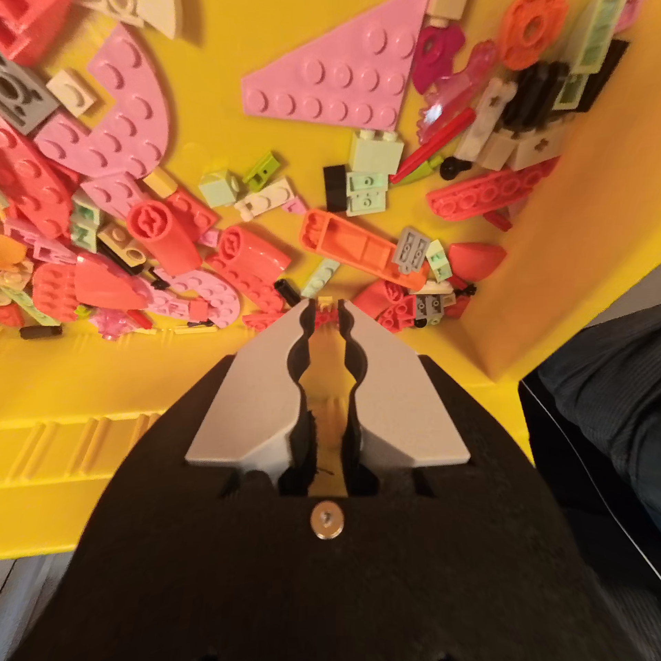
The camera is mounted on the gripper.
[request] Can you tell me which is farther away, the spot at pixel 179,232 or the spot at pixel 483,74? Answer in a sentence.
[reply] Measured from the camera, the farther of the spot at pixel 179,232 and the spot at pixel 483,74 is the spot at pixel 179,232.
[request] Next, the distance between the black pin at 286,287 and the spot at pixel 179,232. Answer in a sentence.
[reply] The spot at pixel 179,232 lies at a distance from the black pin at 286,287 of about 5.1 cm.
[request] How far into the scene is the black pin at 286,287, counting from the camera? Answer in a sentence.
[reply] The range from the camera to the black pin at 286,287 is 13.8 cm.
